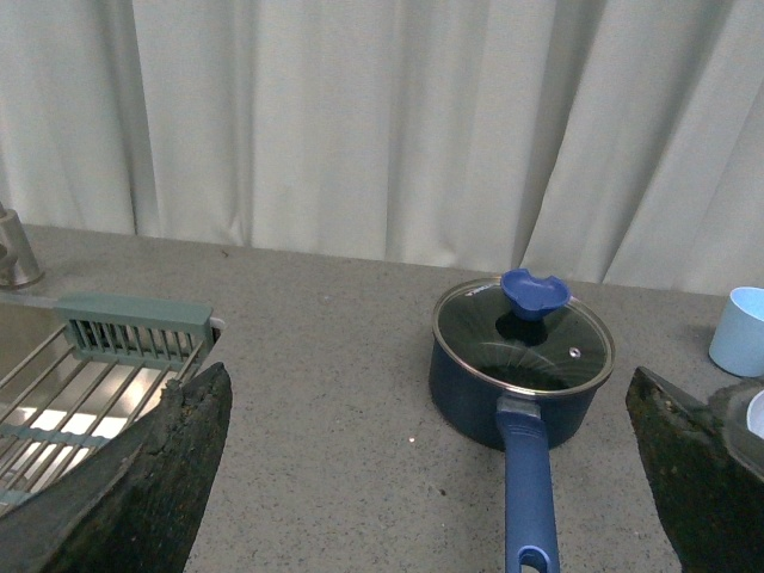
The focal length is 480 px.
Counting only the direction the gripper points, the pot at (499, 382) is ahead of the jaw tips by 223 mm.
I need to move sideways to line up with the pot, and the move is 87 mm right.
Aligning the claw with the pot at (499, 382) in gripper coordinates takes 87 mm right and 192 mm down.
